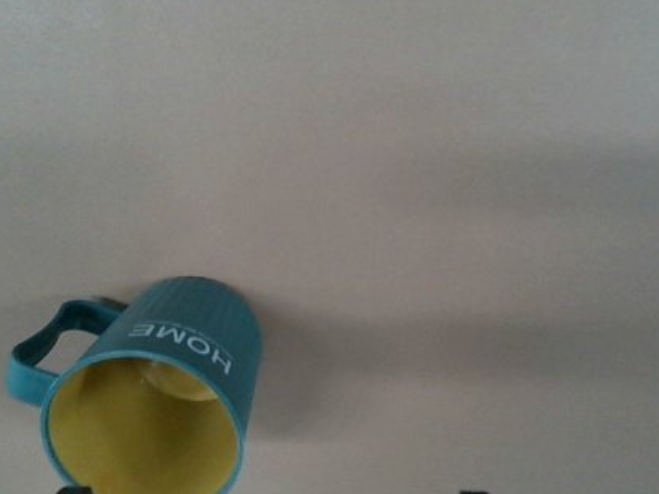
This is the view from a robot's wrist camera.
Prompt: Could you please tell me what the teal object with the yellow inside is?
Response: A mug

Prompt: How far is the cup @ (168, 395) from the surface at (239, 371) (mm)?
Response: 93

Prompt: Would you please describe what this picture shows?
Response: A teal mug with a yellow interior and the word HOME on it lies on its side on a plain, light greyish surface, with shadows stretching to the right.

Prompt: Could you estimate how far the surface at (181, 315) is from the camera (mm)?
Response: 274

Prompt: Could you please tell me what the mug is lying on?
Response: A plain, light greyish surface

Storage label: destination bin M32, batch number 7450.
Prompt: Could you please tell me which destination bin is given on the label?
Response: M32

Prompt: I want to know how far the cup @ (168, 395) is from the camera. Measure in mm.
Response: 343

